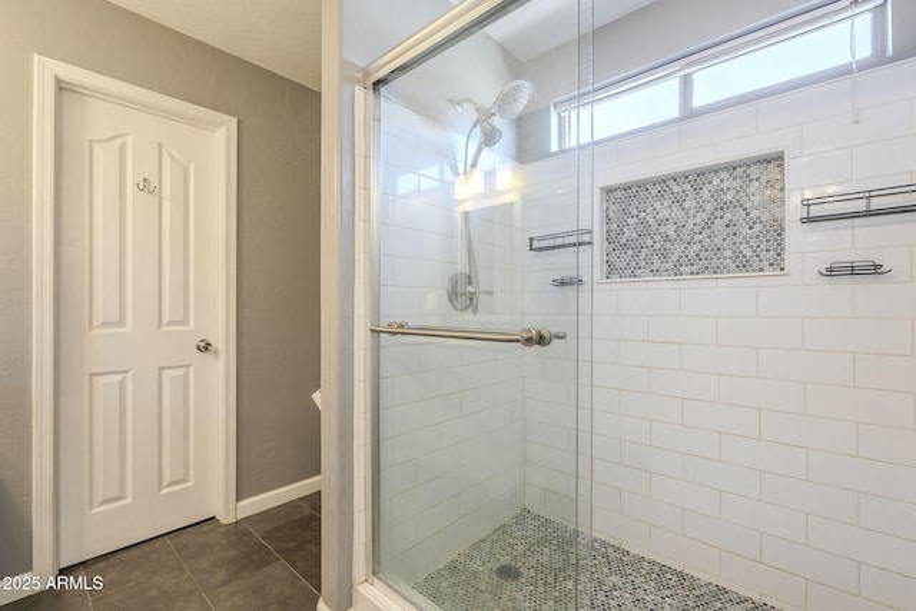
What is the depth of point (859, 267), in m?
1.332
